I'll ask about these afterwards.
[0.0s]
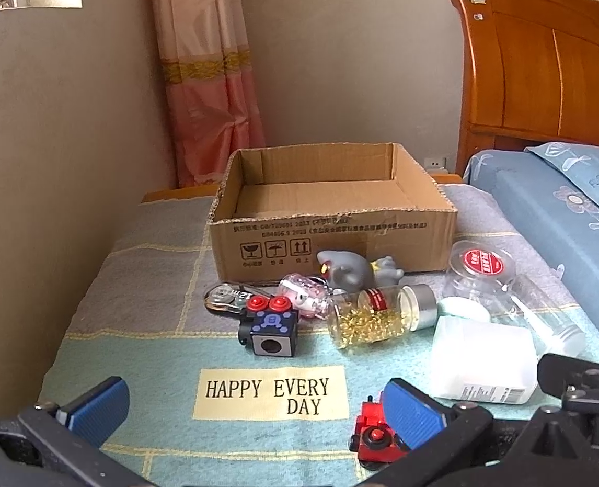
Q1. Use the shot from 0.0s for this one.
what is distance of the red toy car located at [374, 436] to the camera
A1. 8.8 inches

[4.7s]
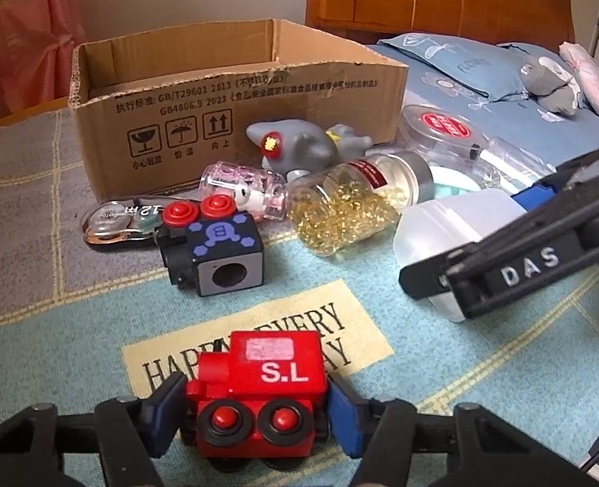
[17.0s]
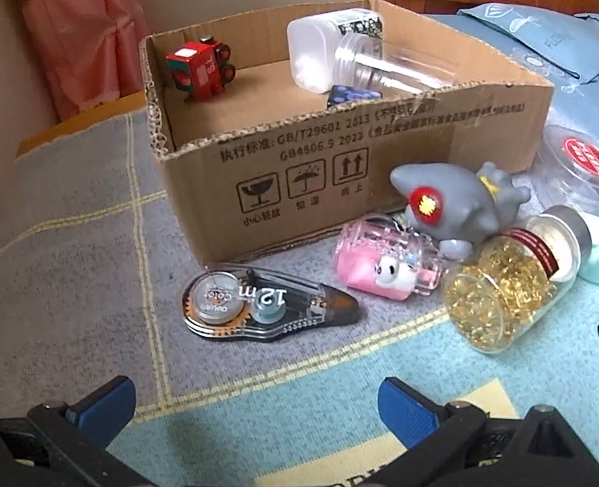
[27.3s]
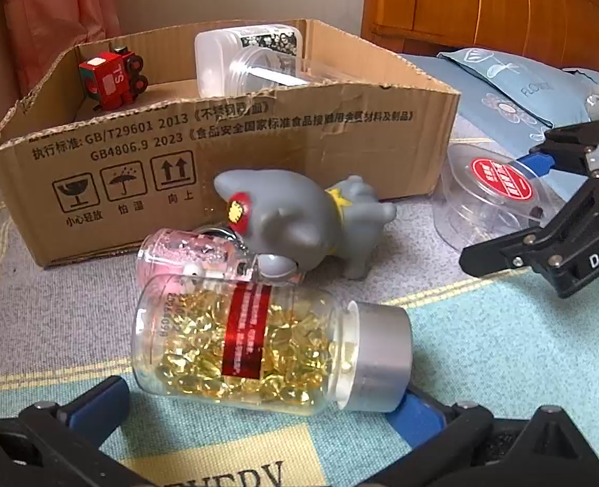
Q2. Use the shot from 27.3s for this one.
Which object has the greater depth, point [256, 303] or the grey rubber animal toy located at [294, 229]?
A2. The grey rubber animal toy located at [294, 229]

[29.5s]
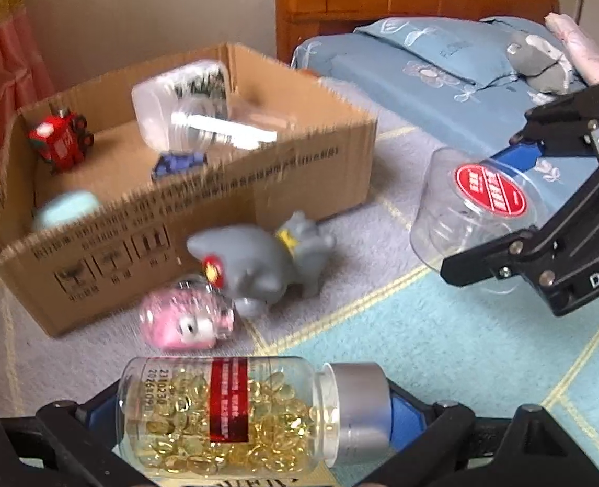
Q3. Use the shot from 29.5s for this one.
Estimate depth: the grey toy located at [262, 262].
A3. 7.6 inches

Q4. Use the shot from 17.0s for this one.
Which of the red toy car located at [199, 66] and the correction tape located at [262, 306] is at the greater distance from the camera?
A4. The red toy car

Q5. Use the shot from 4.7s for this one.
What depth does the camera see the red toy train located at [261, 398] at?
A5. 4.9 inches

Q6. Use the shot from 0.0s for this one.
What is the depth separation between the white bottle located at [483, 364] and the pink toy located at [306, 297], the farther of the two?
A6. 3.8 inches

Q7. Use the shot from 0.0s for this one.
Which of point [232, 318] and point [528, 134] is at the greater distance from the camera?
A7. Point [528, 134]

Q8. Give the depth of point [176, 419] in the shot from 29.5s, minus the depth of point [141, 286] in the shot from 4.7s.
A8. -3.4 inches

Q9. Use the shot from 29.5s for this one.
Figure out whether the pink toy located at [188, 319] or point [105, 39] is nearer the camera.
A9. The pink toy located at [188, 319]

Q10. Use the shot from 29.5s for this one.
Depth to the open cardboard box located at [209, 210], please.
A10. 8.6 inches

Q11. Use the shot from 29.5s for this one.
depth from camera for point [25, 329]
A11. 8.3 inches

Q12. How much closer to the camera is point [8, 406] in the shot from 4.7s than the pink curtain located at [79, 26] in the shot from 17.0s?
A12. 17.3 inches

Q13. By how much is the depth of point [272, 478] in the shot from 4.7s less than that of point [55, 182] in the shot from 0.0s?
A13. 12.5 inches

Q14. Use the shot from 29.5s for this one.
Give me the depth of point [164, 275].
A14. 9.0 inches

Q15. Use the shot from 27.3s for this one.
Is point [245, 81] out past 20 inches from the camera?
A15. No

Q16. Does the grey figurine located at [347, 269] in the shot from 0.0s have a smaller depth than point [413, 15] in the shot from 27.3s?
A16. Yes

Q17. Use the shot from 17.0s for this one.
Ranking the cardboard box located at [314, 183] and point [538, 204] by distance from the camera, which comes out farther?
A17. Point [538, 204]

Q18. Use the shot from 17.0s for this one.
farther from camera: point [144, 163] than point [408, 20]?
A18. No

